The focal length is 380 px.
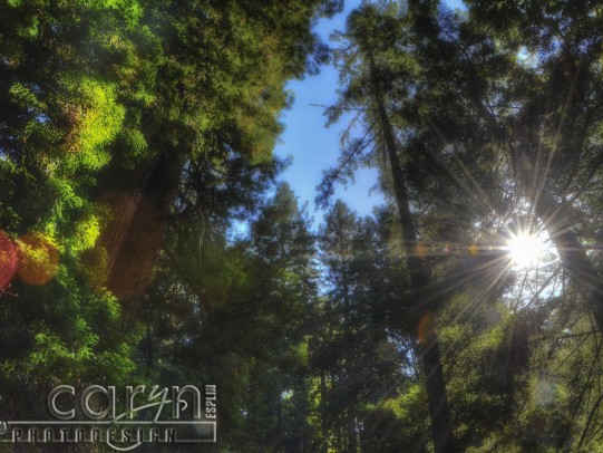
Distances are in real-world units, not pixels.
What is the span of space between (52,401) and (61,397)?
0.20 ft

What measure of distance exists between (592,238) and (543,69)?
330cm

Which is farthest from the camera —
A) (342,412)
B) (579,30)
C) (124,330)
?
(342,412)

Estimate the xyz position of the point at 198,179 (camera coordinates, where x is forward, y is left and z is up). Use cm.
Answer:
(829, 220, 102)

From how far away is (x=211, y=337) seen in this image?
8239 mm

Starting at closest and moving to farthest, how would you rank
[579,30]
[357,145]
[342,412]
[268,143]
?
[579,30] → [268,143] → [357,145] → [342,412]

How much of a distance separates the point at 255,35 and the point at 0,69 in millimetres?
4293

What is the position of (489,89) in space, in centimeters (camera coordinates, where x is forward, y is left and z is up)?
(717, -365, 264)

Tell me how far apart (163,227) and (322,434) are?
16.0 metres

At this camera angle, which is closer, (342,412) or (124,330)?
(124,330)

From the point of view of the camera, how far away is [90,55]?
13.3 ft

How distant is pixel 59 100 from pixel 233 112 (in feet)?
11.0

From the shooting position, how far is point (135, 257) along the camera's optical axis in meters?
6.67

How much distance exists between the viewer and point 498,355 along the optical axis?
687 centimetres

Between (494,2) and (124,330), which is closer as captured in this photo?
(124,330)

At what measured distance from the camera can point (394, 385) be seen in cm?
1835

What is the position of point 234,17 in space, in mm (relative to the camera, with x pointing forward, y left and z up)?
(6285, 1091, 3434)

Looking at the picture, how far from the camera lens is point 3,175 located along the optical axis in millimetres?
3395

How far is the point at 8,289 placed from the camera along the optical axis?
10.9 feet

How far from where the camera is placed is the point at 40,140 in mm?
3592

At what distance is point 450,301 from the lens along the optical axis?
8091mm

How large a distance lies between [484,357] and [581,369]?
2.37m

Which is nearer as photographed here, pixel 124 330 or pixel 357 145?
pixel 124 330
